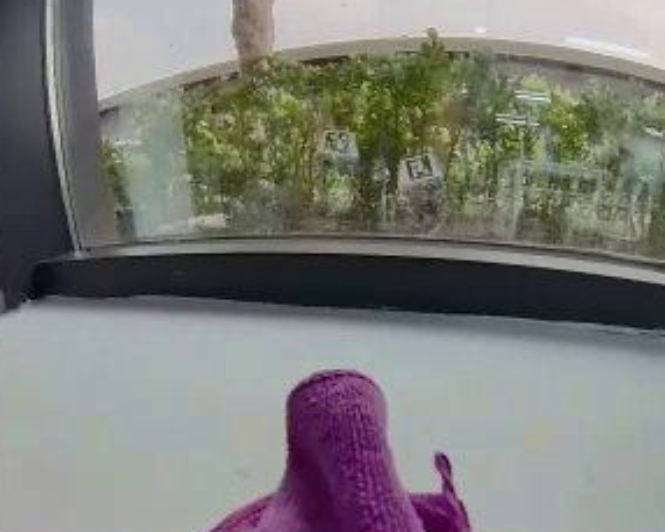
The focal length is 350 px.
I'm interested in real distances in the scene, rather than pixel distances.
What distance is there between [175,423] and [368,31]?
41.1cm

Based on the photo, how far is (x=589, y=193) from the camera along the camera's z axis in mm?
338

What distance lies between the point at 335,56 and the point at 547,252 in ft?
1.004

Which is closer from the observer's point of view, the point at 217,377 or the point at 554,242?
the point at 217,377

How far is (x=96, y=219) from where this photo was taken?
1.655 feet

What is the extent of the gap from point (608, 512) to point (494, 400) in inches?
3.44

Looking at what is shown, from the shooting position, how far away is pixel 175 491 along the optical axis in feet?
0.423

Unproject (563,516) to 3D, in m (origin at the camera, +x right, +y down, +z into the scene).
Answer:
(0.096, 0.097, 0.103)

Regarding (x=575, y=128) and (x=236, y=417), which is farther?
(x=575, y=128)

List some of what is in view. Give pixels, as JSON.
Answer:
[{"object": "wide window", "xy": [408, 75]}]

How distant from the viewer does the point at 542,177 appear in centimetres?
35.1

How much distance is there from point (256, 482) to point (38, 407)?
0.183 meters

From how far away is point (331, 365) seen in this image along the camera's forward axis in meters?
0.226

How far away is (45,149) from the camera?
435 mm

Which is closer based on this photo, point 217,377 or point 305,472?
point 305,472

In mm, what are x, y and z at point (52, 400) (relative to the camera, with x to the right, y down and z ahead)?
(-201, 85, 198)

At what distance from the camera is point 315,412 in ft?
0.296

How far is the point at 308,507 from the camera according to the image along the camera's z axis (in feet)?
0.236
